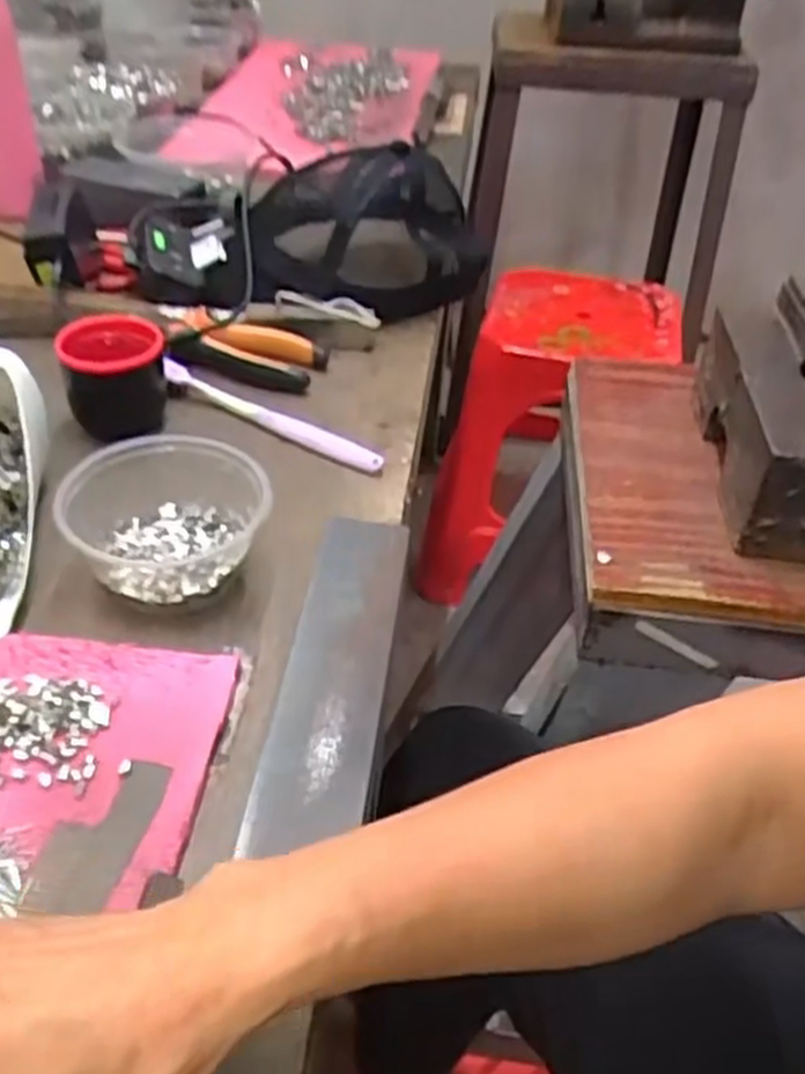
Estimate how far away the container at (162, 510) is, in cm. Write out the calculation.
Endpoints: (51, 504), (273, 504)
True size ≈ 12.0 cm
Apparent size = 273 − 51 = 222 px
Focal length ≈ 920 px
Depth = focal length × true size / apparent size = 920 × 12.0 / 222 = 49.7 cm
